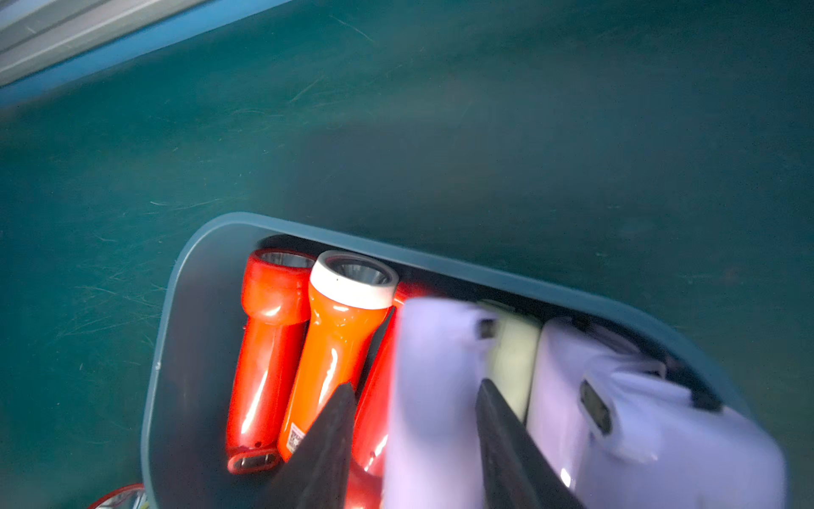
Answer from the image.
Is the red flashlight at 278,269 on the gripper's line, within 50 millimeters? True or false? False
In the direction the gripper is pointing, how far off is the blue-grey storage bin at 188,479? Use a full sentence. Along the gripper's pointing direction, the blue-grey storage bin lies ahead of the fingertips by 23 millimeters.
Tell me how to nudge the arm so it's aiming right at the blue-grey storage bin. Use a full sentence. For a straight-on approach to the blue-grey storage bin, shift the end effector 123 millimeters to the left and 87 millimeters down.
How far should I advance the hand so its fingertips are level with the red flashlight at 278,269? Use a full sentence. Depth-wise, along the approach, the red flashlight at 278,269 lies in front of the fingers by 74 millimeters.
